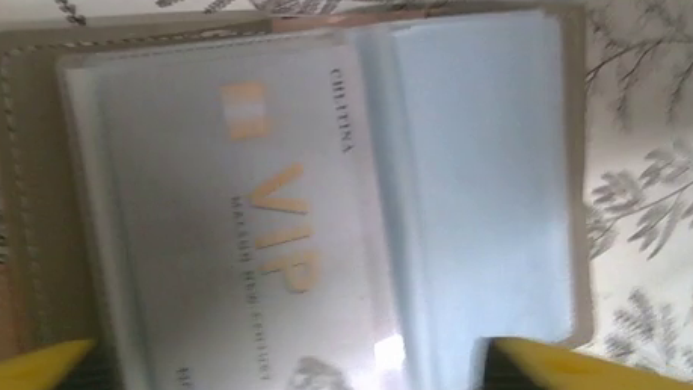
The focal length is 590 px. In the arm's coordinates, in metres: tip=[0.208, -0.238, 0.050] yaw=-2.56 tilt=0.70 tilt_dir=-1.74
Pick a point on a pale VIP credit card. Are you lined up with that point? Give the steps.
Pale VIP credit card: pixel (236, 242)
Spot straight below the gripper: (226, 328)
Offset right in the image ≈ 0.002 m
Offset up in the image ≈ 0.017 m
Image right, in the arm's axes = (cos(yaw), sin(yaw)) = (cos(-2.56), sin(-2.56)) = (-0.836, -0.549)
Image up, in the arm's axes = (-sin(yaw), cos(yaw)) = (0.549, -0.836)
Move = offset right * image right + offset up * image up = 0.002 * (-0.836, -0.549) + 0.017 * (0.549, -0.836) = (0.008, -0.015) m
Target = tip + move = (0.208, -0.238) + (0.008, -0.015) = (0.216, -0.253) m
Distance to move = sqrt(0.008^2 + (-0.015)^2) = 0.017 m
Lined up (within 0.02 m)? 0.017 < 0.02, so yes
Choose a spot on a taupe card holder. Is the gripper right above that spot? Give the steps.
Taupe card holder: pixel (24, 180)
Spot straight below the gripper: (226, 328)
Offset right in the image ≈ -0.037 m
Offset up in the image ≈ 0.030 m
Image right, in the arm's axes = (cos(yaw), sin(yaw)) = (cos(-2.56), sin(-2.56)) = (-0.836, -0.549)
Image up, in the arm's axes = (-sin(yaw), cos(yaw)) = (0.549, -0.836)
Move = offset right * image right + offset up * image up = -0.037 * (-0.836, -0.549) + 0.030 * (0.549, -0.836) = (0.047, -0.005) m
Target = tip + move = (0.208, -0.238) + (0.047, -0.005) = (0.255, -0.243) m
Distance to move = sqrt(0.047^2 + (-0.005)^2) = 0.047 m
Lined up (within 0.02 m)? 0.047 >= 0.02, so no
